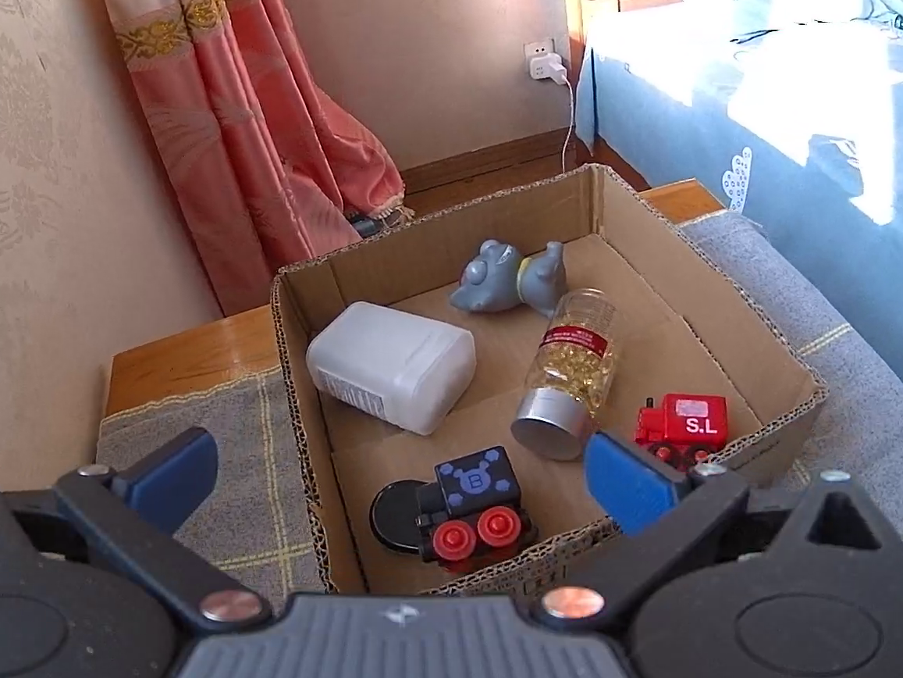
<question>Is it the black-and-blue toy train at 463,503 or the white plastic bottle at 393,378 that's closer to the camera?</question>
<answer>The black-and-blue toy train.</answer>
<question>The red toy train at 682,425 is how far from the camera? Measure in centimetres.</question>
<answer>26.9 centimetres.</answer>
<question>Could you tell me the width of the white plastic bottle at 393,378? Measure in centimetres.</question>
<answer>6.4 centimetres.</answer>
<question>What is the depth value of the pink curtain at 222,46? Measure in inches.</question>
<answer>28.0 inches.</answer>
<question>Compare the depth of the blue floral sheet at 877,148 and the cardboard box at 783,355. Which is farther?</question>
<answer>The blue floral sheet.</answer>
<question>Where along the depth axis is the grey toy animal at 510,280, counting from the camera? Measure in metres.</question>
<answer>0.375 metres.</answer>
